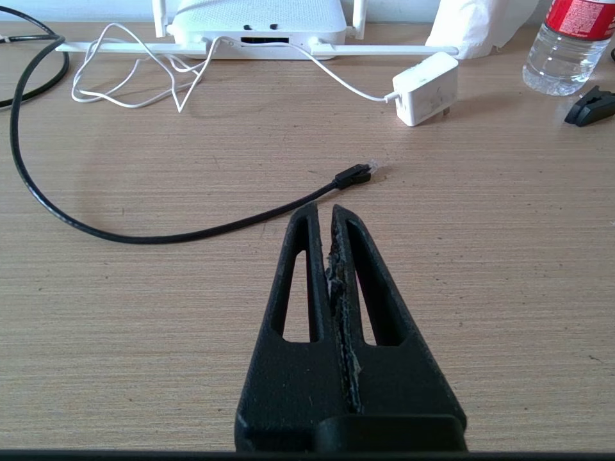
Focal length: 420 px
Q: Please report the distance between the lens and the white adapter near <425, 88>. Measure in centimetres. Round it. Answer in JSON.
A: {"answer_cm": 41}
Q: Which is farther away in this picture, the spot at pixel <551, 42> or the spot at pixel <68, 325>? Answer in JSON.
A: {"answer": "spot at pixel <551, 42>"}
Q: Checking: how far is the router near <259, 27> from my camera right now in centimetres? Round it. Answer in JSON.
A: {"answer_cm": 50}
